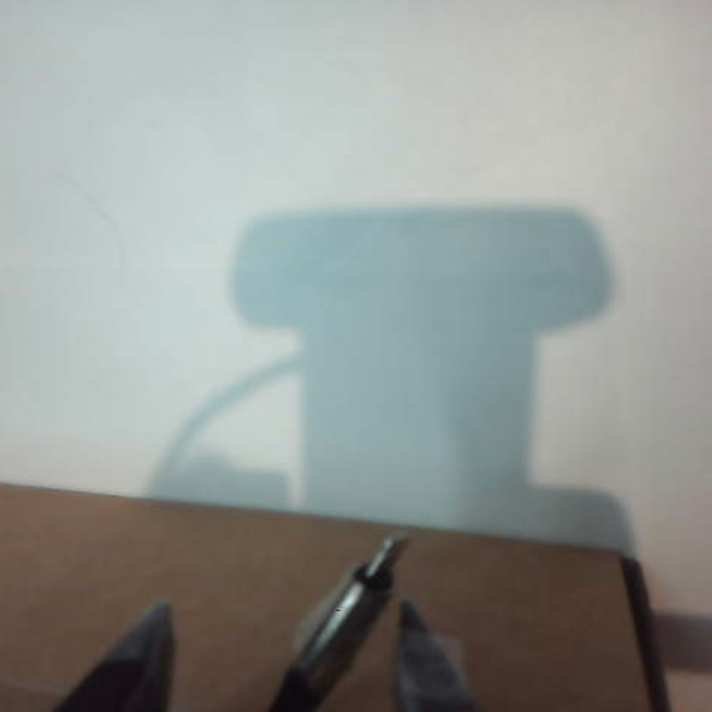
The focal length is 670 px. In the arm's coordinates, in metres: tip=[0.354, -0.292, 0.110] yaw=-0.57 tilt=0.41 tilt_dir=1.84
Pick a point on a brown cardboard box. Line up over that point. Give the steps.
Brown cardboard box: at (2, 586)
Spot straight below the gripper: (406, 450)
Error right in the picture: about -0.079 m
Error up in the picture: about -0.027 m
Picture right, in the arm's axes = (cos(yaw), sin(yaw)) = (cos(-0.57), sin(-0.57)) = (0.842, -0.540)
Picture up, in the arm's axes = (-sin(yaw), cos(yaw)) = (0.540, 0.842)
Move = error right * picture right + error up * picture up = -0.079 * (0.842, -0.540) + (-0.027) * (0.540, 0.842) = (-0.081, 0.020) m
New position = tip + move = (0.354, -0.292) + (-0.081, 0.020) = (0.273, -0.272) m
Length of the move = sqrt((-0.081)^2 + 0.020^2) = 0.083 m
Lined up before moving (within 0.02 m)? 0.083 >= 0.02, so no
